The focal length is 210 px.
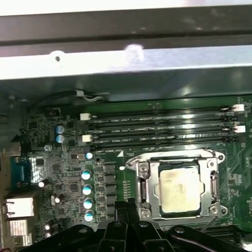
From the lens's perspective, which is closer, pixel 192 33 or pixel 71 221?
pixel 192 33

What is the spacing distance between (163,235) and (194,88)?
0.114 metres

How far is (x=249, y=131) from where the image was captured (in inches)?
8.82

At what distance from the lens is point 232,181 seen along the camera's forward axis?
0.728ft

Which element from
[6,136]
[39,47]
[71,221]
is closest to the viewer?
[39,47]

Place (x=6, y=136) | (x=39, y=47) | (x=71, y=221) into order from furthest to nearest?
1. (x=71, y=221)
2. (x=6, y=136)
3. (x=39, y=47)

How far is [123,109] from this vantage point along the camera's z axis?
211 millimetres

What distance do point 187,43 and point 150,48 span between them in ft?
0.038

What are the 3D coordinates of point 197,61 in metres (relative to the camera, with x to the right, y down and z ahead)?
(0.022, -0.020, 0.065)

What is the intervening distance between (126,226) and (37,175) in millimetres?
132

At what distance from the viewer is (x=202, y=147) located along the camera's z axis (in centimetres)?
21.7

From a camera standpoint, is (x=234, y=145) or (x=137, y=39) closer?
(x=137, y=39)

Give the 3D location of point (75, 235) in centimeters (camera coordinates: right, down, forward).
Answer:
(-2.4, 5.3, 9.8)

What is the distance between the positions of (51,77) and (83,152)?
13.4 cm

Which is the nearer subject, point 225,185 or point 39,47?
point 39,47

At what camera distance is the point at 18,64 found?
60 mm

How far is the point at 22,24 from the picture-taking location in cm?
5.9

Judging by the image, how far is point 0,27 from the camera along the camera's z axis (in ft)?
0.193

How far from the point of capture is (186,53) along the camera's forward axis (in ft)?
0.212

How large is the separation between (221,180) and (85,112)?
0.516 feet

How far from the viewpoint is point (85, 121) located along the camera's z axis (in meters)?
0.194

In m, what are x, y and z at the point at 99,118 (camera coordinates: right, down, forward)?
(-0.026, -0.008, 0.207)

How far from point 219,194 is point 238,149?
0.166ft
